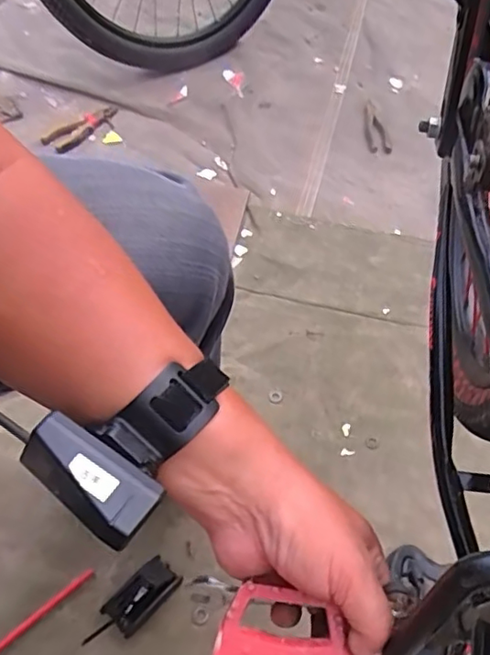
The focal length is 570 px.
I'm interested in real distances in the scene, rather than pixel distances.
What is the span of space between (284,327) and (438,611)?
2.265 feet

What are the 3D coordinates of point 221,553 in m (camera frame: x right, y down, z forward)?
(-0.012, 0.128, 0.320)

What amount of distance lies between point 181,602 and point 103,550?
11.5 centimetres

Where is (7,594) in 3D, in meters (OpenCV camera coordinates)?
(-0.268, 0.310, 0.686)

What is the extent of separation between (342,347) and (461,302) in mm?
312

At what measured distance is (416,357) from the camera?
2.931ft

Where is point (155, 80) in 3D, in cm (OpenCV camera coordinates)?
(-17.7, -51.5, 128.6)

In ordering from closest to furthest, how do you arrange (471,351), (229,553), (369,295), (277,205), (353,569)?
1. (353,569)
2. (229,553)
3. (471,351)
4. (369,295)
5. (277,205)

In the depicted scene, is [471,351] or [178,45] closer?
[471,351]

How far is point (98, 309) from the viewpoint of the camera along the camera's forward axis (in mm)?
305

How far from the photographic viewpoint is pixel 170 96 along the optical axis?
1.258 meters

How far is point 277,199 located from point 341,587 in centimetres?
88.2

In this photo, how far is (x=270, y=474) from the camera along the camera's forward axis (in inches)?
12.06

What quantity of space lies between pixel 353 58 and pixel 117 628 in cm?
131.1

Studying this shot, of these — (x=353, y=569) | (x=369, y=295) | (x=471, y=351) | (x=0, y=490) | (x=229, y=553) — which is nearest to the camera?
(x=353, y=569)

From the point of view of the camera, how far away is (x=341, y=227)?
1044mm

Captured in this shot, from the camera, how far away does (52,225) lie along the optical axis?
0.300m

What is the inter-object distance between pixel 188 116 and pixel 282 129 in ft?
0.632

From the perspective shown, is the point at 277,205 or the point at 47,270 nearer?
the point at 47,270

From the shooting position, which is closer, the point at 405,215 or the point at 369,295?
the point at 369,295

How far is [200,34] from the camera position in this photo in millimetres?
1396

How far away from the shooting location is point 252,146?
119.2 centimetres

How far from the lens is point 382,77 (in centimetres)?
132.2
